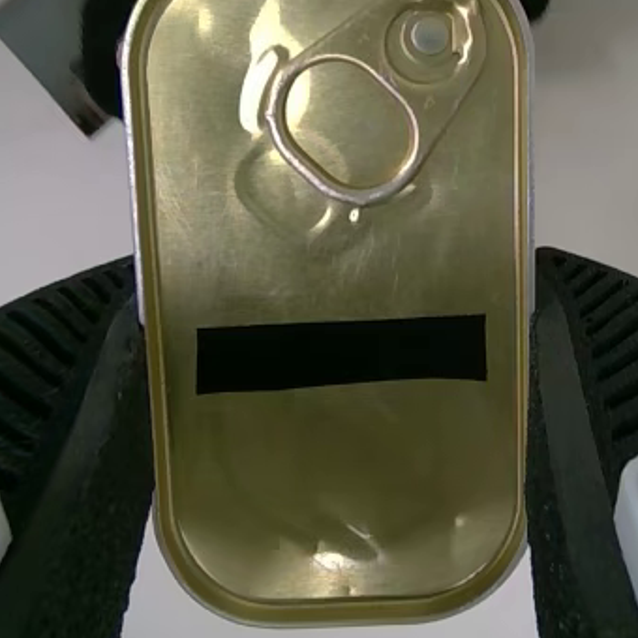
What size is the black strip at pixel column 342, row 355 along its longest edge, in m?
approx. 0.040 m
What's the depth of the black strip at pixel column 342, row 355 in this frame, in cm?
approx. 10.4 cm
